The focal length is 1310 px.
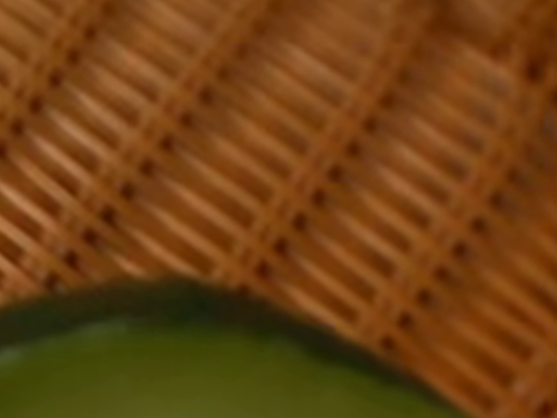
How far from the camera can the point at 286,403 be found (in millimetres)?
84

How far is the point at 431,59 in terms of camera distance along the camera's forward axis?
0.245 m

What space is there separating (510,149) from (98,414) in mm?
171

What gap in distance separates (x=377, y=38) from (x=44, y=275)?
74 mm

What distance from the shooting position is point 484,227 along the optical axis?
0.240 metres

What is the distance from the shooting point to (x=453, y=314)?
0.775 ft

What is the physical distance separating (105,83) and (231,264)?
40 mm

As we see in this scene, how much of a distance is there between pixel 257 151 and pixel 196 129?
12mm

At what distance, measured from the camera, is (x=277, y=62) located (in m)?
0.242

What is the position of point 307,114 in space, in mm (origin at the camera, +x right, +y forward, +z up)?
(5, 241, 17)

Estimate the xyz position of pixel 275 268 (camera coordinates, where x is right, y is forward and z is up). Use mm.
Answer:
(-1, 235, -11)

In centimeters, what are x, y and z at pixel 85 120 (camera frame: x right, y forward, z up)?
(-3.5, 23.6, 1.6)

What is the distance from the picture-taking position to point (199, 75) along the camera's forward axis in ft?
0.787

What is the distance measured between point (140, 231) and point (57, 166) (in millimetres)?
19

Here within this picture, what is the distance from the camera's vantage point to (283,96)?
24.1cm

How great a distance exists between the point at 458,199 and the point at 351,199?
19mm

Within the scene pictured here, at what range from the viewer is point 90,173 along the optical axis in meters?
0.235

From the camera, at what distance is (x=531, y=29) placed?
9.51 inches
